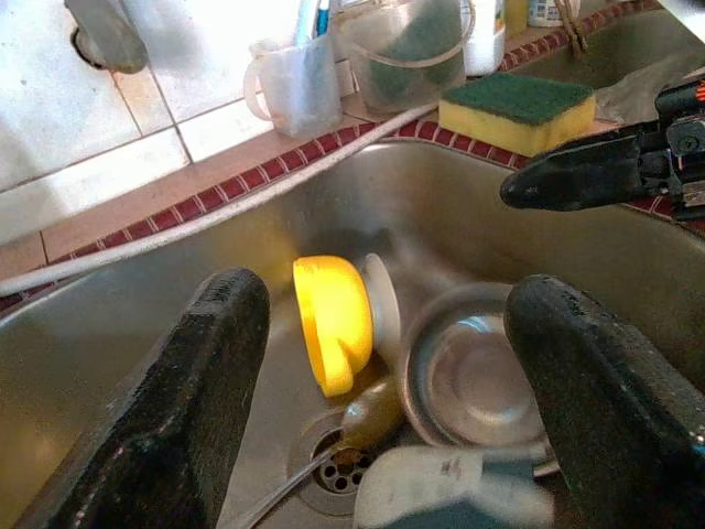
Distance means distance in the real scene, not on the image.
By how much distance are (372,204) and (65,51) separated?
0.26m

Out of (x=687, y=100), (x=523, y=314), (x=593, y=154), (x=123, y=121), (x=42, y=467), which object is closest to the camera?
(x=523, y=314)

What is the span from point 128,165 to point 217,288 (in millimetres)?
332

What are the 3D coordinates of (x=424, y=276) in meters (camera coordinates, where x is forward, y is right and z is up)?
(0.444, 0.068, -0.014)

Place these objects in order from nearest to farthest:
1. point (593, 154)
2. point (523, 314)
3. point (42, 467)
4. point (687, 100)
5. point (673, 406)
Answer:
point (673, 406) < point (523, 314) < point (687, 100) < point (593, 154) < point (42, 467)

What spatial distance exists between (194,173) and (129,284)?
116mm

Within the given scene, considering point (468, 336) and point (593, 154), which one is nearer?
point (593, 154)

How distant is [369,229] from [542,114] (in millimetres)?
185

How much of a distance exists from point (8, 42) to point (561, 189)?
0.35 m

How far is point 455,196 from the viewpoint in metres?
0.38

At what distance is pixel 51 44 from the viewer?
0.31 m

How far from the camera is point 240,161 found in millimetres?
387

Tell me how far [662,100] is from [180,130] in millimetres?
344

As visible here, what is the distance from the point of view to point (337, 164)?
0.38m

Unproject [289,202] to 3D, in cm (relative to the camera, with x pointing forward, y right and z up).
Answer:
(36.8, -5.5, 5.0)

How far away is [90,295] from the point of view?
1.004 ft

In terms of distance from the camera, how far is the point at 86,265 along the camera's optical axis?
296 millimetres

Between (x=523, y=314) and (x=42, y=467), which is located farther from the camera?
(x=42, y=467)

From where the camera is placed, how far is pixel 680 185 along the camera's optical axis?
0.19 m

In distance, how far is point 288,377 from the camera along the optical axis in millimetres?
396

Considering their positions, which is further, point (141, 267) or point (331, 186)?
point (331, 186)

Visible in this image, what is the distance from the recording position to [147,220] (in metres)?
0.33

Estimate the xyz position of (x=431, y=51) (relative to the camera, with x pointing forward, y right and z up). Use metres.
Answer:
(0.363, 0.061, 0.172)
